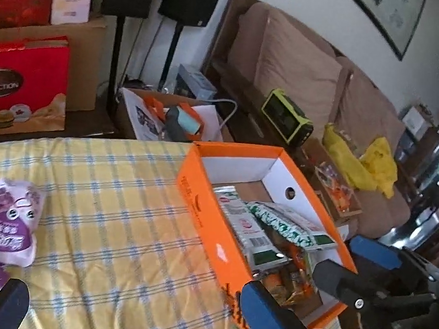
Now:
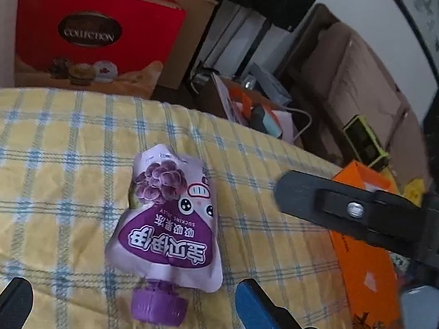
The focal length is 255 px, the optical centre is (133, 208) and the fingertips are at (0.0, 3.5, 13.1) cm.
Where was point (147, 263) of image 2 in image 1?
out of view
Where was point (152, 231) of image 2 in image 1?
out of view
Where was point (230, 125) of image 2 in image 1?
[86, 143]
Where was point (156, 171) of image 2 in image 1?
out of view
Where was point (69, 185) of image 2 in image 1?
out of view
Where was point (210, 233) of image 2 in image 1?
[27, 229]
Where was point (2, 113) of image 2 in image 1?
out of view
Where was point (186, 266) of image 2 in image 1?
[9, 251]
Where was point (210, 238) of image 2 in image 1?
[27, 232]
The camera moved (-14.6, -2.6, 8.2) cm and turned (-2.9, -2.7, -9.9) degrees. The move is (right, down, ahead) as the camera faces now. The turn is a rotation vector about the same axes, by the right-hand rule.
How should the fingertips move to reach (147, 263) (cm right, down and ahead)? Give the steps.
Same point in image 1: out of view, so can't triangulate
Depth by eye ≈ 14.3 cm
Right of the camera = (x - centre x) * depth / focal length = (147 - 133) * 14.3 / 255 = 0.8 cm
Down from the camera = (y - centre y) * depth / focal length = (263 - 208) * 14.3 / 255 = 3.1 cm
Offset = (right, down, depth) - fingertips = (0.8, 3.1, 14.3) - (0.0, 3.5, 13.1) = (0.8, -0.4, 1.2) cm
Is that point where the fingertips would close? maybe
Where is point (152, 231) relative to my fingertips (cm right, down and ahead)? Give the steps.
Same point in image 1: out of view, so can't triangulate
Depth by eye ≈ 14.9 cm
Right of the camera = (x - centre x) * depth / focal length = (152 - 133) * 14.9 / 255 = 1.1 cm
Down from the camera = (y - centre y) * depth / focal length = (231 - 208) * 14.9 / 255 = 1.3 cm
Offset = (right, down, depth) - fingertips = (1.1, 1.3, 14.9) - (0.0, 3.5, 13.1) = (1.1, -2.2, 1.8) cm
Is that point where the fingertips would close? no
